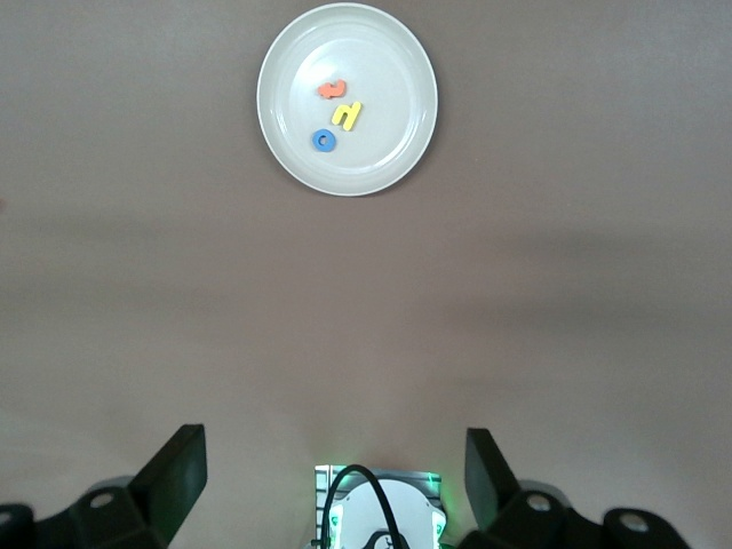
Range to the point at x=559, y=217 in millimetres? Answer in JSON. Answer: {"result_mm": 535}
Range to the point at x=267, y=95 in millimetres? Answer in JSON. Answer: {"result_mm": 487}
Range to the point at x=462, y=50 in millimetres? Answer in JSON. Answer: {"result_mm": 479}
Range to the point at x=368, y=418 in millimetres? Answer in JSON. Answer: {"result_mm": 652}
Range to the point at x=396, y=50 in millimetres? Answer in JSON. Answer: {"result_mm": 474}
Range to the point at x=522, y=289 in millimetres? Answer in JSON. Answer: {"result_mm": 569}
